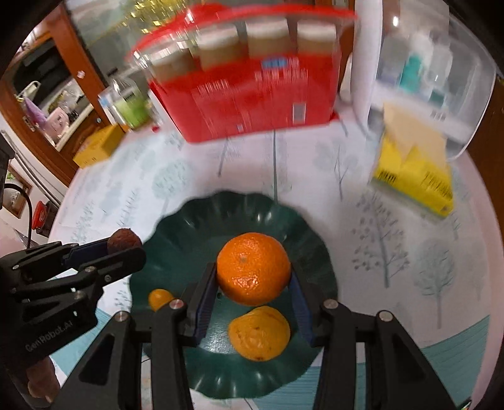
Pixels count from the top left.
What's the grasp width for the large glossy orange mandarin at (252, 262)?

Roughly 4.3 centimetres

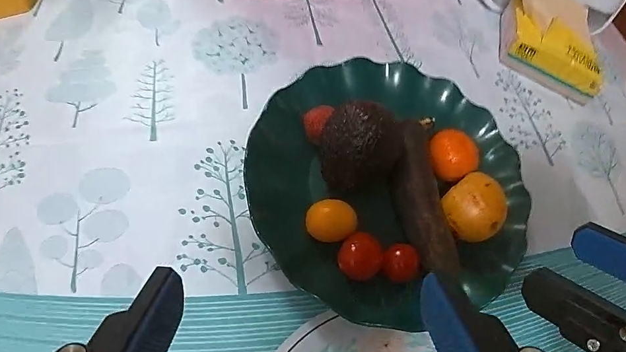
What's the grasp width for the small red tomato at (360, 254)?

Roughly 3.0 centimetres

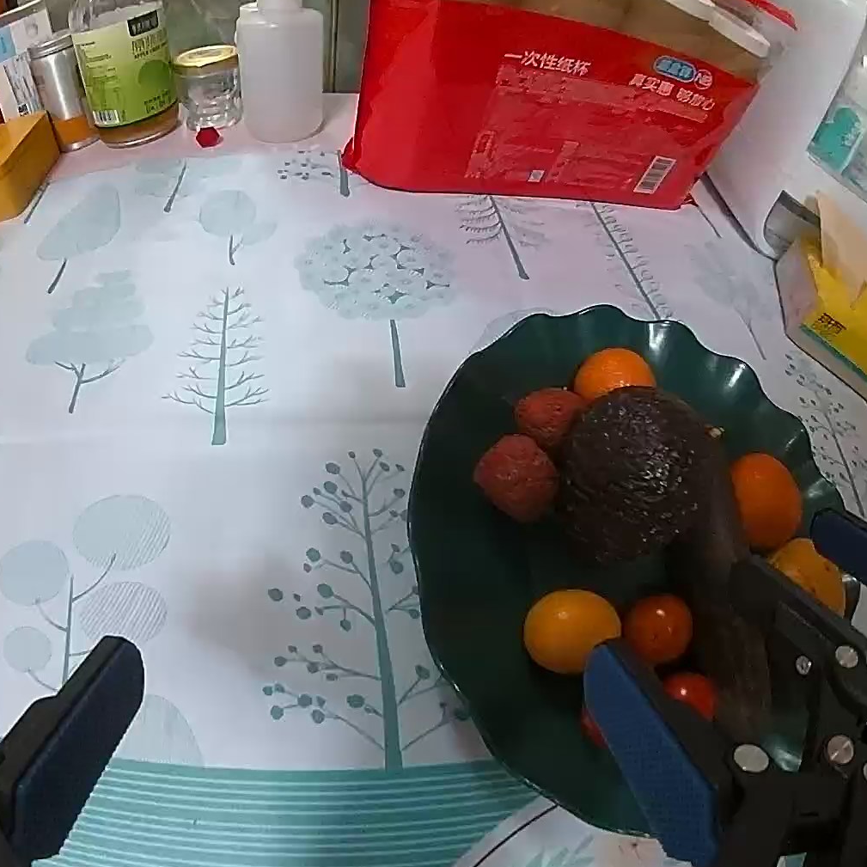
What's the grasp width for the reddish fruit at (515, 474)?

Roughly 3.1 centimetres

